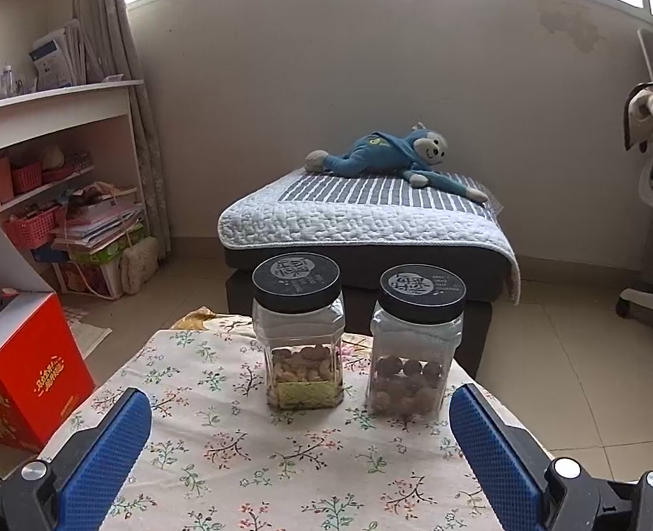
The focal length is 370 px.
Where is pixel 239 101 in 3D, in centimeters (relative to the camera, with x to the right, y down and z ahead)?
(-28.6, -56.4, 116.0)

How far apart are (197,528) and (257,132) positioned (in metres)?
1.17

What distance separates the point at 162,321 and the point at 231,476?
2.703 ft

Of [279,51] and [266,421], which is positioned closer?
[266,421]

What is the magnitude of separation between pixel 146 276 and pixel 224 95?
2.321ft

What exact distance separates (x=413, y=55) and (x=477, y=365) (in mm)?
906

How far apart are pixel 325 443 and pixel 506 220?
1.07 metres

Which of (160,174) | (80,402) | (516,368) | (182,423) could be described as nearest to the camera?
(182,423)

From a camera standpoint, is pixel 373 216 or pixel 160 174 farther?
pixel 160 174

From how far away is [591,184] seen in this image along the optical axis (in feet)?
3.42

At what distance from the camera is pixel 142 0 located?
1.02 m

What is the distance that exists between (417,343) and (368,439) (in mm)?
123

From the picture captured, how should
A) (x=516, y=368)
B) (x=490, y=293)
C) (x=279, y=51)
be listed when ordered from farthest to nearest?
(x=279, y=51) → (x=516, y=368) → (x=490, y=293)

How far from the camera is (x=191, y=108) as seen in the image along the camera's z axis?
1.19 meters

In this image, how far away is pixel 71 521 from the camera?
0.172 ft

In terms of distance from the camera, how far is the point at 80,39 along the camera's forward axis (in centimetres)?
94.8

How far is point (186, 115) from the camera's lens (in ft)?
3.95

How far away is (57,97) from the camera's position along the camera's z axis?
756 mm

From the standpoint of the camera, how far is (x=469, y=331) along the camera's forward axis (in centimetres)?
68.1

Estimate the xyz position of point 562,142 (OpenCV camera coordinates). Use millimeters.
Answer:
(788, -417, 1015)

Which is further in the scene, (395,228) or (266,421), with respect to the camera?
(395,228)

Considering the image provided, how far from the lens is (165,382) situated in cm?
45.6

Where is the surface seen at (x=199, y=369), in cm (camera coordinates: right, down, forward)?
(-17.4, 14.1, 47.5)
